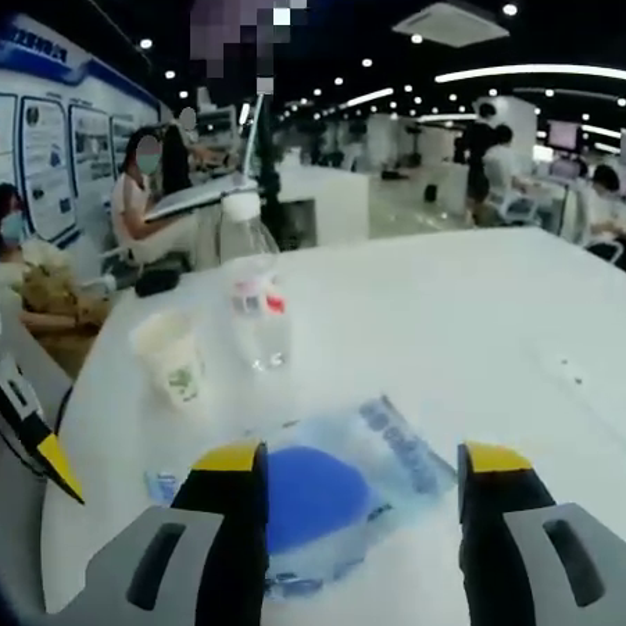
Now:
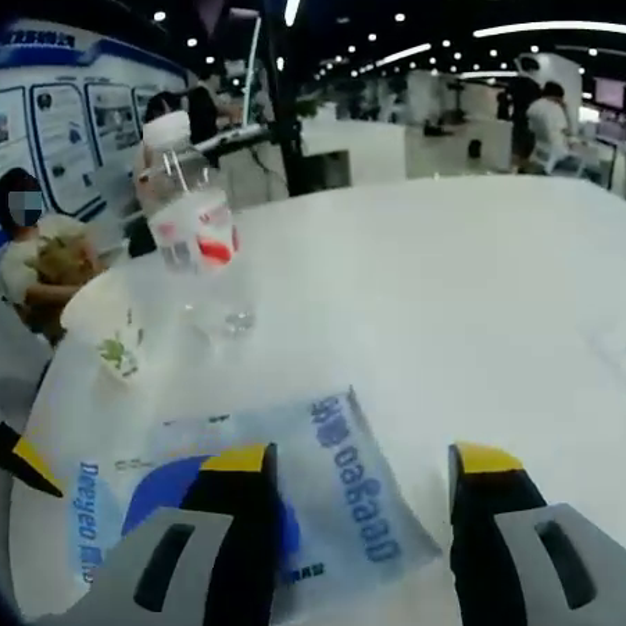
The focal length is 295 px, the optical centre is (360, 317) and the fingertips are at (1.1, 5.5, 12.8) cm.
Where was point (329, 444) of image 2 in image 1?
[377, 429]
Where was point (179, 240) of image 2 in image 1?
[252, 295]
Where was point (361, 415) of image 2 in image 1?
[396, 410]
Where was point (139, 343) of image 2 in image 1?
[202, 373]
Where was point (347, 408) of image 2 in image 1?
[384, 407]
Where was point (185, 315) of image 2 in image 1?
[236, 351]
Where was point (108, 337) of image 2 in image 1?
[180, 367]
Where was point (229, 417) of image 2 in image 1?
[298, 422]
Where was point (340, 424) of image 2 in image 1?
[382, 416]
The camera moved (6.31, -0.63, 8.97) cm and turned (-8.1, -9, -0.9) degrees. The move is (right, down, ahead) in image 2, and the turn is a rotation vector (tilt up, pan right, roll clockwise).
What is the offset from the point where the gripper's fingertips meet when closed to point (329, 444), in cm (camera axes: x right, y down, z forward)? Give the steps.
Match in image 1: (377, 429)
Lens distortion: small
With the camera's turn undone = (377, 429) rotated by (8.1, 9, 0.9) degrees = (421, 386)
Shift in x = 421 − 329 = 92 px
Pixels from centre = 421 − 360 = 61 px
Depth = (focal length × move right − pixels from centre × move ahead) / shift = (295 × 6.31 − 61 × 8.97) / 92 = (1861.45 − 547.17) / 92 = 1314.28 / 92 = 14.3 cm
Right of the camera ≈ -1.6 cm
Down from the camera ≈ 6.6 cm
Offset = (right, down, depth) − fingertips = (-1.6, 6.6, 14.3) − (1.1, 5.5, 12.8) = (-2.7, 1.1, 1.5) cm
Is that point where the fingertips would close? maybe
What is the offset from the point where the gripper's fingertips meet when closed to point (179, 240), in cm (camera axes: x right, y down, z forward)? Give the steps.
Match in image 1: (252, 295)
Lens distortion: too large to triangulate
Depth by eye ≈ 16.1 cm
Right of the camera ≈ -11.7 cm
Down from the camera ≈ -5.0 cm
Offset = (right, down, depth) − fingertips = (-11.7, -5.0, 16.1) − (1.1, 5.5, 12.8) = (-12.8, -10.5, 3.3) cm
Is that point where the fingertips would close? no
